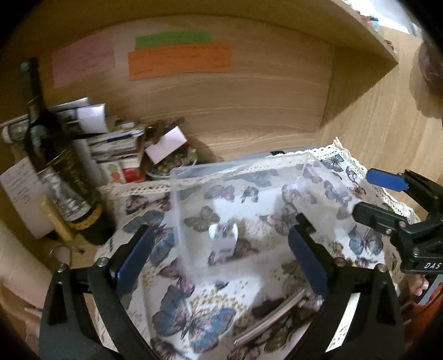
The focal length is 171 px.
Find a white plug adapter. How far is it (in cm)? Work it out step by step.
Position in the image: (223, 237)
Edge pixels: (211, 243), (237, 240)
Apparent span = √((237 - 211)² + (243 - 240)²) = 26 px
True span ≈ 3.3 cm
Distance = focal length · true span / apparent span = 171 · 3.3 / 26 = 21.7 cm
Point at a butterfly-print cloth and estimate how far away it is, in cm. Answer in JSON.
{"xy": [194, 321], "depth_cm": 14.4}
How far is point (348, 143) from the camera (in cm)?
37.6
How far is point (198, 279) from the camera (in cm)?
18.8
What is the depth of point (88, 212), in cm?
18.0
